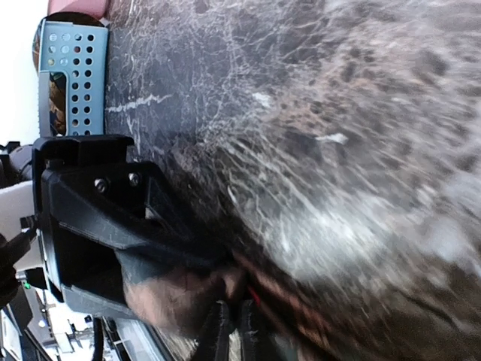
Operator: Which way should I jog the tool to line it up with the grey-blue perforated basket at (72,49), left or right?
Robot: left
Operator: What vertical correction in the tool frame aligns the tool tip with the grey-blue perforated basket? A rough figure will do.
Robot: 5 inches up
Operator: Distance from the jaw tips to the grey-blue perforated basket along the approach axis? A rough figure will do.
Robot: around 8 inches
